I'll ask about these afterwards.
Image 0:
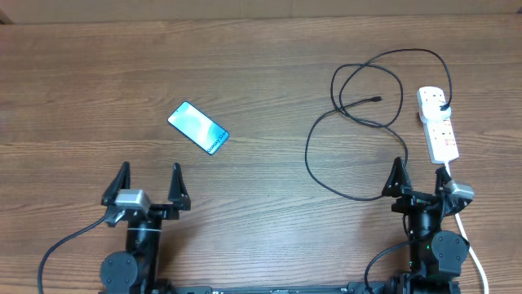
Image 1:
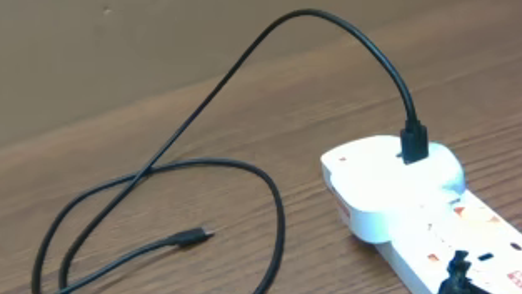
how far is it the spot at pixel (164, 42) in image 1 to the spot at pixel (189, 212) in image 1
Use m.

about 0.251 metres

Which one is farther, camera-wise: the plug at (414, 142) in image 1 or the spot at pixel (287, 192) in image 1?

the spot at pixel (287, 192) in image 1

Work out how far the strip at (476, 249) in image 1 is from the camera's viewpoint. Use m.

about 0.305 metres

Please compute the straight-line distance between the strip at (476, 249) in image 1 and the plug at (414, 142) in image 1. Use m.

about 0.062 metres

